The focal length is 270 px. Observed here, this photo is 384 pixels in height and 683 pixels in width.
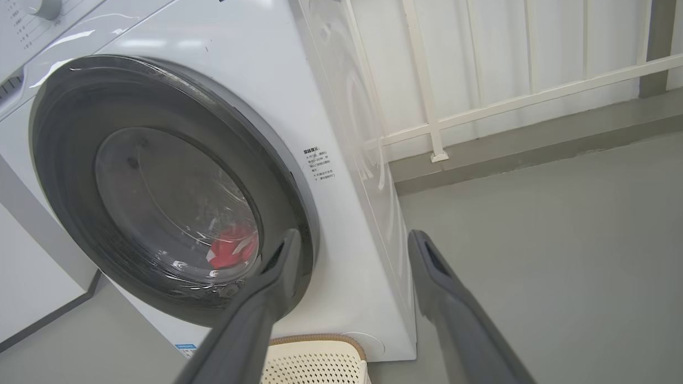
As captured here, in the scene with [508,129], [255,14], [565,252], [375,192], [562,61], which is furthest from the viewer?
[508,129]

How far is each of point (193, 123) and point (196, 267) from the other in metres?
0.34

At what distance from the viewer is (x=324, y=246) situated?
438mm

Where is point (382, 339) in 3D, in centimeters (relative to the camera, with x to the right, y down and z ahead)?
(8.2, 29.9, 52.5)

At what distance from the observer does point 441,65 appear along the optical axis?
3.979ft

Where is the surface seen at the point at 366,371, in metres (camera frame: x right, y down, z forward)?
(0.042, 0.306, 0.437)

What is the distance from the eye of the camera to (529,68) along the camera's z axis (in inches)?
44.55

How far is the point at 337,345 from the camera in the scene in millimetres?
523

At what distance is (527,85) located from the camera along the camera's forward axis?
116.0cm

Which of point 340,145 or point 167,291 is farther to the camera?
point 167,291

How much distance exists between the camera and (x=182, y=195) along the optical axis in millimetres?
535

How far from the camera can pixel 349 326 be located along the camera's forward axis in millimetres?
520

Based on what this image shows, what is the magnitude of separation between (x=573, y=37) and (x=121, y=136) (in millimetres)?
1480

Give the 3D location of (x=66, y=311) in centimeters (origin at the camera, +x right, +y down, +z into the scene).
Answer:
(-158.6, 68.5, 145.2)

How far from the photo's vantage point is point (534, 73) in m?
1.10

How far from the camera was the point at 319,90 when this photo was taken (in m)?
0.34

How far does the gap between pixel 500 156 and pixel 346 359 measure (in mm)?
1007

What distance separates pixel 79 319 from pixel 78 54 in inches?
64.40

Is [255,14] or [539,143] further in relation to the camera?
[539,143]

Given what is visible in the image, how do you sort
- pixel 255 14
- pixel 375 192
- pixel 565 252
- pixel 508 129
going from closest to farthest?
pixel 255 14
pixel 375 192
pixel 565 252
pixel 508 129

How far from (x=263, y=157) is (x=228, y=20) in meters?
0.15

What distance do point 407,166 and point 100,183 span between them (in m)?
1.15

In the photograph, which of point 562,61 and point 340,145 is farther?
point 562,61
